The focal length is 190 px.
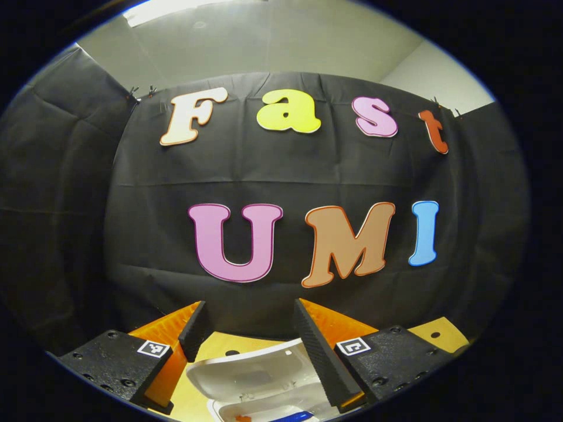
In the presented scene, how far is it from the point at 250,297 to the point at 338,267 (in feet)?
1.04

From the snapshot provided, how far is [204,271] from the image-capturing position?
563 mm

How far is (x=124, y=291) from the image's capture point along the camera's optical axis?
51.1 cm

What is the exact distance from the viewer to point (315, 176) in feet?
1.84

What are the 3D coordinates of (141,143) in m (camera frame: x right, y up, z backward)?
(-0.557, 0.324, -0.548)

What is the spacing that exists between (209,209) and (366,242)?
0.53m

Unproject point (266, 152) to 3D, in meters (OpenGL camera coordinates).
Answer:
(-0.043, 0.212, -0.561)

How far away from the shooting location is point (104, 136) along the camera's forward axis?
423 millimetres

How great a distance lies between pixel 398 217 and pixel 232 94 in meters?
0.81

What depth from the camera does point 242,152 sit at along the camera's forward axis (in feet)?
1.83

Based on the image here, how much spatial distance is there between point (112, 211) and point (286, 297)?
0.78 meters

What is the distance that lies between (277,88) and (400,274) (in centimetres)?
93.4

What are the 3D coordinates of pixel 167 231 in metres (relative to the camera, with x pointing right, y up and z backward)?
(-0.397, -0.084, -0.559)

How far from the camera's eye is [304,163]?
563mm

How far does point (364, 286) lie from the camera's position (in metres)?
0.58

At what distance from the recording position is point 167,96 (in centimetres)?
56.2

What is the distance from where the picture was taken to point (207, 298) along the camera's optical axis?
1.843 ft

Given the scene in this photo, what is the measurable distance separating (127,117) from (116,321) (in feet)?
3.69
